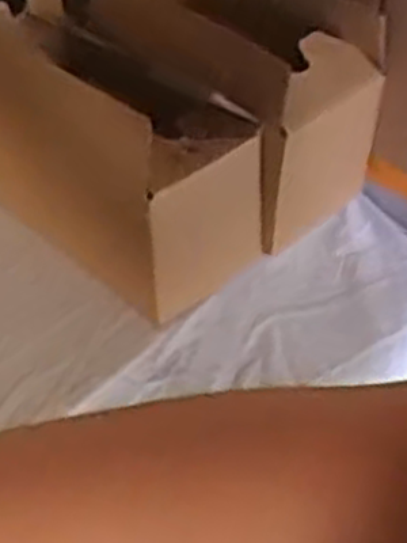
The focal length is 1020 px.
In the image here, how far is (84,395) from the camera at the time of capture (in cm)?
61.8

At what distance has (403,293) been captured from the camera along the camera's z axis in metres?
0.704

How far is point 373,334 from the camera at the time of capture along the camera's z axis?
2.253 ft

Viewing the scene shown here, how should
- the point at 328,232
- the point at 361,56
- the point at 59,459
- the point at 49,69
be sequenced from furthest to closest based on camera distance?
the point at 328,232 → the point at 361,56 → the point at 49,69 → the point at 59,459

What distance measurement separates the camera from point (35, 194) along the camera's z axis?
0.650 meters

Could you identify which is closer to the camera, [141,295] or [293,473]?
[293,473]

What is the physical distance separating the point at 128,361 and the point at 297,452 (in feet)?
1.129

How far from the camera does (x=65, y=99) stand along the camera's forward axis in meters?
0.590

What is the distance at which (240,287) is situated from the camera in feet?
2.181

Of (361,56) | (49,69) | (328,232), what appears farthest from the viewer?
(328,232)

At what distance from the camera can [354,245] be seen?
723mm

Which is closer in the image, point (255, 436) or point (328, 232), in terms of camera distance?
point (255, 436)

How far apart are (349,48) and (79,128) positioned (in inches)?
7.44

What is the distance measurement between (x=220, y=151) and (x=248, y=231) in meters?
0.076

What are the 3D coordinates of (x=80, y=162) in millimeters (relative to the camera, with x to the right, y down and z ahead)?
(-74, -65, 606)

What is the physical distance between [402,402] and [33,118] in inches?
14.06

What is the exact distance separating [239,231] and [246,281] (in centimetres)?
3.3

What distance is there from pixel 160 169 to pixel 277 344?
0.148 m

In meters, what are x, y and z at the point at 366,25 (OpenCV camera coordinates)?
(0.103, -0.155, 0.638)

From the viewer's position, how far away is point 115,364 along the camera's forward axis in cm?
63.6

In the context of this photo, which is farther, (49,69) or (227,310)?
(227,310)

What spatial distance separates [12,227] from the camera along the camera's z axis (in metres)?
0.683

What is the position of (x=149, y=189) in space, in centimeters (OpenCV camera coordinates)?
(-3.1, -4.7, 58.4)
